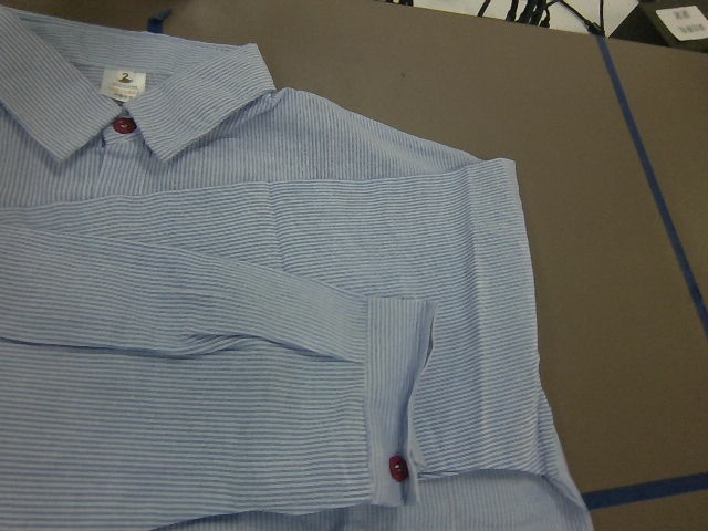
what depth is point column 630, row 488 at
A) 22.8 cm B) 63.4 cm C) 45.1 cm D) 32.1 cm

D

I'm trying to tell which is farther from the camera, point column 666, row 186 or point column 137, row 247.
A) point column 137, row 247 B) point column 666, row 186

B

the depth at point column 477, row 325?
A) 69.1 cm B) 141.6 cm C) 33.7 cm

C

Find the depth of point column 131, row 274.
A) 47.8 cm B) 17.7 cm C) 29.1 cm

C

